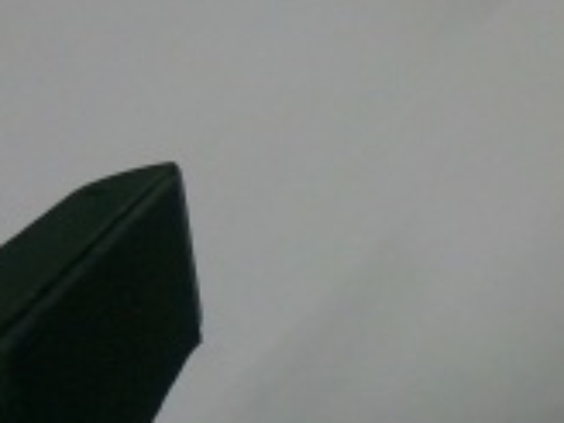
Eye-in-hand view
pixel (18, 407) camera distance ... 7.1 centimetres
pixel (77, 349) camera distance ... 7.9 centimetres
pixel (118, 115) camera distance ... 24.7 centimetres
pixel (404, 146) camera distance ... 18.7 centimetres
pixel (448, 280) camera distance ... 15.3 centimetres
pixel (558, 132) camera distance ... 16.8 centimetres
